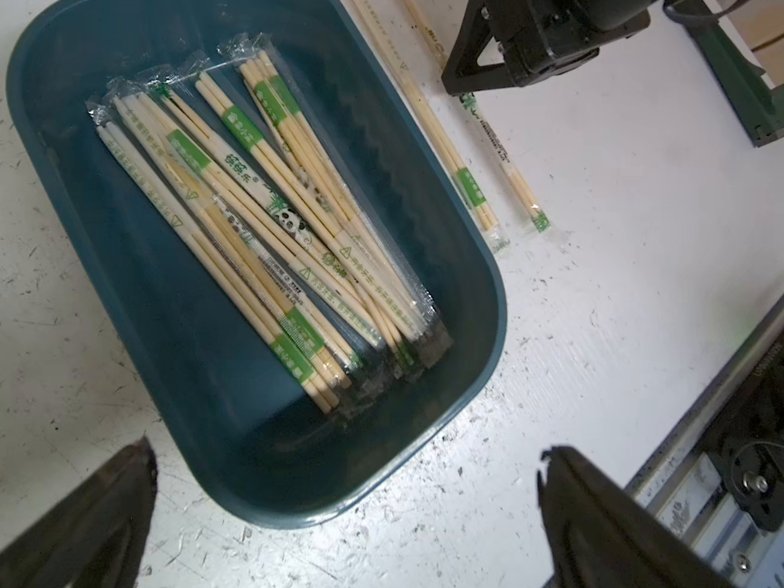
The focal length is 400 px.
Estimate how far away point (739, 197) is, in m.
0.367
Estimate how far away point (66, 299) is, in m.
0.211
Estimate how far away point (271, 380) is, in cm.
22.5
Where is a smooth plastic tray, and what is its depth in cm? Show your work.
Pixel: (285, 469)
Edge pixels: (106, 308), (422, 135)
Size in the image = sqrt((422 - 106)^2 + (308 - 135)^2) = 360 px
Actual size: about 16.5 cm
Distance = focal length * actual size / size in the image = 400 * 16.5 / 360 = 18.3 cm
